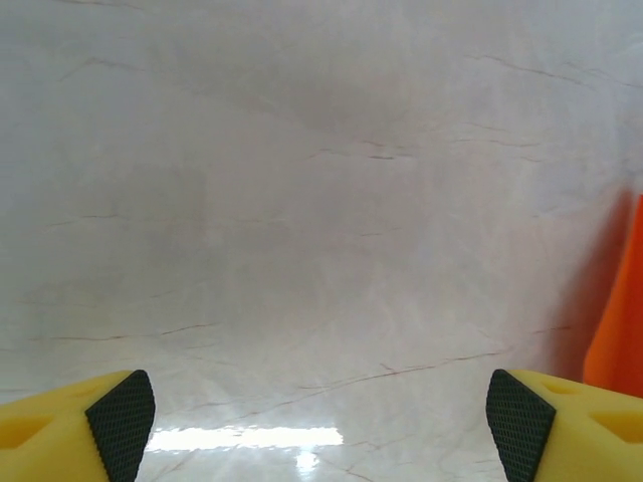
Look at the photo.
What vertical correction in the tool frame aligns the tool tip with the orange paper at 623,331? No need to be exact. 5 cm down.
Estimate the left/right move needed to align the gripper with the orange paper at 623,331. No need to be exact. 14 cm to the right.
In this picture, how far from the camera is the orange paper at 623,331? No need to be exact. ~18 cm.
